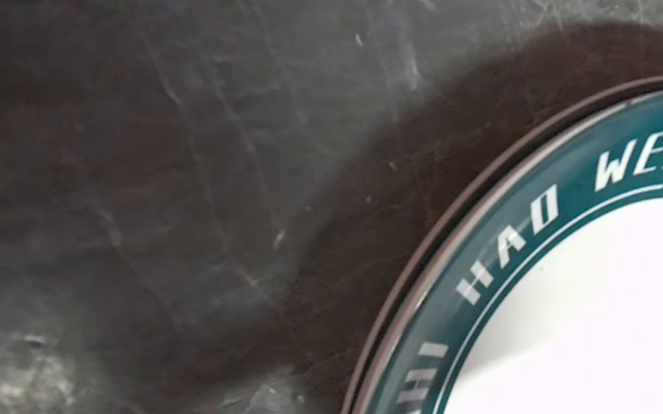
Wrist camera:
measured distance the surface at x=589, y=9 to the surface at x=174, y=249 ... 10.5 cm
the surface at x=174, y=249 depth from viewpoint ... 11.0 cm
the surface at x=318, y=30 observed depth ... 10.8 cm
depth at the surface at x=140, y=205 ... 10.7 cm
camera-to-surface at x=613, y=274 distance ... 12.0 cm
estimated 3D distance, the surface at x=318, y=30 to the surface at x=503, y=139 ... 4.6 cm
camera-to-surface at x=584, y=1 distance ... 11.8 cm
